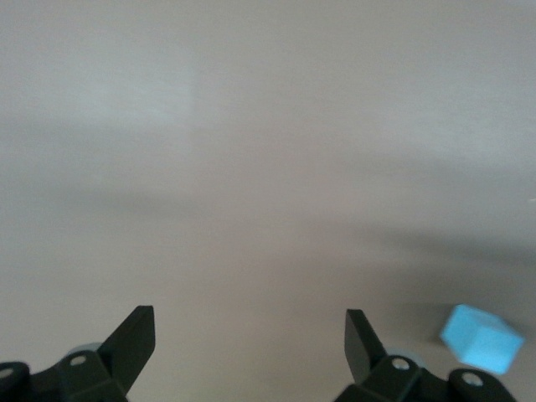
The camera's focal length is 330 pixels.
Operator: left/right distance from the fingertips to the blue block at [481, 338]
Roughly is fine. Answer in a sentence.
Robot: To line the gripper up with the blue block at [481, 338], it needs to move 296 millimeters right.
